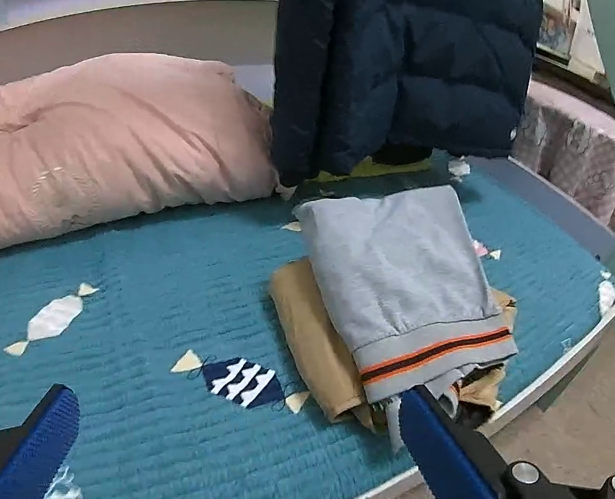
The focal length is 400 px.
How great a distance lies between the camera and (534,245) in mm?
766

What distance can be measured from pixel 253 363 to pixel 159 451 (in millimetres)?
164

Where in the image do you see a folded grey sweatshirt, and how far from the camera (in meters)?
(399, 270), 0.450 meters

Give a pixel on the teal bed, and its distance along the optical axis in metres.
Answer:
[139,374], 0.438 metres

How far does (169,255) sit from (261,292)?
0.174 meters

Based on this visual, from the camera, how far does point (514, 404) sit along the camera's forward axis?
0.496m

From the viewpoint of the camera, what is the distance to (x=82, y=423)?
0.365m

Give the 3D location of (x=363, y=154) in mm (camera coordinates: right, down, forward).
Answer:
(97, -160, 658)

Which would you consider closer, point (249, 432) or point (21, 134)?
point (249, 432)

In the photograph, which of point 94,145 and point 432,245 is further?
point 94,145

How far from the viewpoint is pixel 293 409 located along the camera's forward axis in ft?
1.411

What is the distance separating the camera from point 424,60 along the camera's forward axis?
63.3cm

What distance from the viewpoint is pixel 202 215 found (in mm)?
733

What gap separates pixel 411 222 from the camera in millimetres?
499

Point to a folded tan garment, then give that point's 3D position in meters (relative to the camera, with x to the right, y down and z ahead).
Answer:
(312, 342), at (0.006, 0.104, 0.444)

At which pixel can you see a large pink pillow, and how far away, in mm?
(55, 166), 545 mm

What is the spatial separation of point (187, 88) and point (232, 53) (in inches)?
21.56

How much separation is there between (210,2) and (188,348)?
1.000 metres

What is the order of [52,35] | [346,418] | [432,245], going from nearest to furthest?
[346,418] → [432,245] → [52,35]

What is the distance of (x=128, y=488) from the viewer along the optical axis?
12.51 inches

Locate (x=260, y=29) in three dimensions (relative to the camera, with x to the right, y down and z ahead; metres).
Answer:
(-0.121, -0.694, 1.116)
